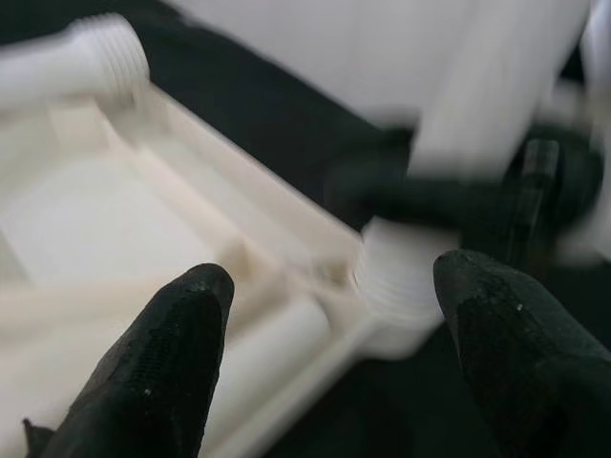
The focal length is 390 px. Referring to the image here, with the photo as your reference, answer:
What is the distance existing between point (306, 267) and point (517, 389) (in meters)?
0.164

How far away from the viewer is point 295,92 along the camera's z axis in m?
0.436

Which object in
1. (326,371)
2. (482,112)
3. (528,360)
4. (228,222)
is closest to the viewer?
(528,360)

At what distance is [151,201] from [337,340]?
6.05 inches

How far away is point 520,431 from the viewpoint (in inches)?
2.49

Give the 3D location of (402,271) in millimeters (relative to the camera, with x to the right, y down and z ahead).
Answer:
(45, 21, 190)

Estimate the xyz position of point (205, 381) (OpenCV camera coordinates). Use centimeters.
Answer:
(-2.1, 3.0, 7.7)

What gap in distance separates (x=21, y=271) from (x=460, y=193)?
0.222 m

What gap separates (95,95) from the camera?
0.983ft

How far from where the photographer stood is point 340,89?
45.0 cm

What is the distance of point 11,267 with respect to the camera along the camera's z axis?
208mm

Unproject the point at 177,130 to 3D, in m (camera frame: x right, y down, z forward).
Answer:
(-0.118, -0.086, 0.343)

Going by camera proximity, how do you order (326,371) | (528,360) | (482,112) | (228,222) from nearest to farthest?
(528,360), (482,112), (326,371), (228,222)

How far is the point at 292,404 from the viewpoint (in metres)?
0.165

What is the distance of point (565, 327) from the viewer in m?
0.063

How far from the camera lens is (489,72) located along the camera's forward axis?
0.134 meters

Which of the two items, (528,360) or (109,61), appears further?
(109,61)

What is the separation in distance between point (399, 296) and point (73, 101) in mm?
272

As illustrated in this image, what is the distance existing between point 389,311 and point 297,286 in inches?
2.00

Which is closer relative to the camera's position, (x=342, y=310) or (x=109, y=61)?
(x=342, y=310)

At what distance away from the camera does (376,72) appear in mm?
413

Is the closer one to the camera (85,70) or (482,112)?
(482,112)

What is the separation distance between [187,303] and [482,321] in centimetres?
5.7
